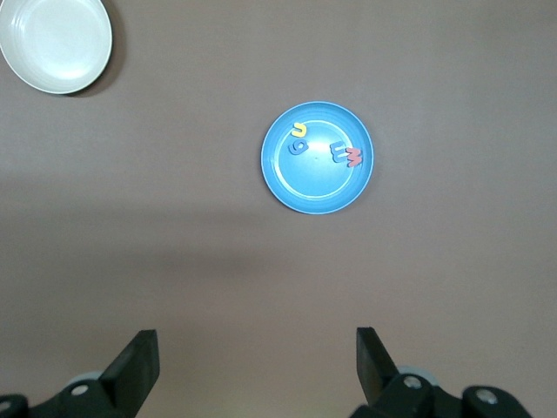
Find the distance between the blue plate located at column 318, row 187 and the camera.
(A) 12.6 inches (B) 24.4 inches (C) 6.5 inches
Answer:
B
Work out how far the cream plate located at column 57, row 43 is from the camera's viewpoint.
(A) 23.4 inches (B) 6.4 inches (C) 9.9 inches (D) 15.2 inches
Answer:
A
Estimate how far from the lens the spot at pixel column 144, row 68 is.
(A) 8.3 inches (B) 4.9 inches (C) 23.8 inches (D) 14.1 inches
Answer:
C
